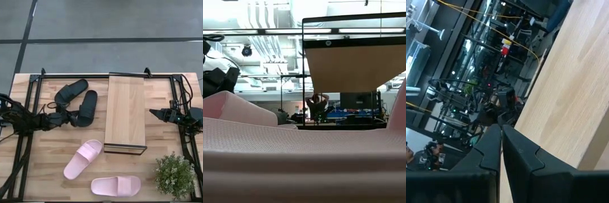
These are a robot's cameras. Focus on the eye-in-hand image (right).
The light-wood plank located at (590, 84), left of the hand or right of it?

right

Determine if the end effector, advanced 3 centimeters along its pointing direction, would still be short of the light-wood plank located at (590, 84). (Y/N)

Y

